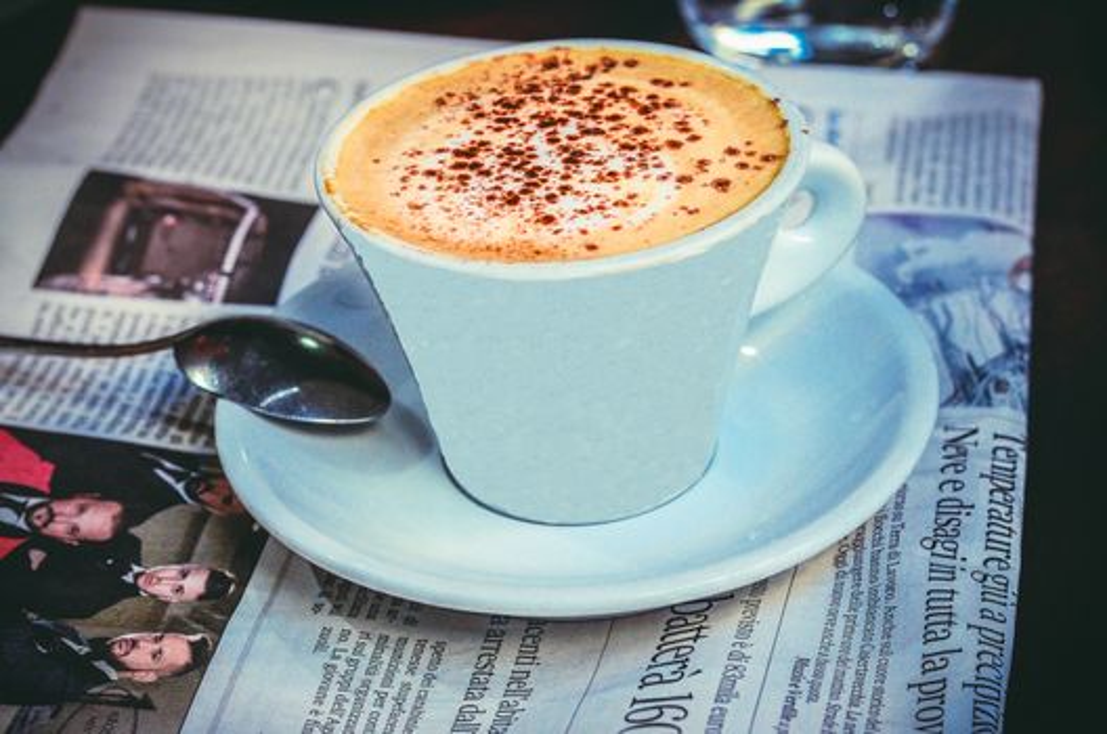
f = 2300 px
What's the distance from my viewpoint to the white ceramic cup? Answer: The camera is 42.2 cm from the white ceramic cup.
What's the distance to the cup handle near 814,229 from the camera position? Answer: 47.1 cm, roughly.
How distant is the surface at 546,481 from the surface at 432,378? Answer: Straight line: 3.0 cm.
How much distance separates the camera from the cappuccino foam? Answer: The depth is 44.7 cm.
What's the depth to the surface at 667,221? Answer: Roughly 42.4 cm from the viewpoint.
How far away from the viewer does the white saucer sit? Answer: Looks like 44.4 cm.
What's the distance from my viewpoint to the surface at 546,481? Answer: Roughly 44.9 cm.
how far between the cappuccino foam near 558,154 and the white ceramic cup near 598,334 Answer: It comes to 4.4 cm.
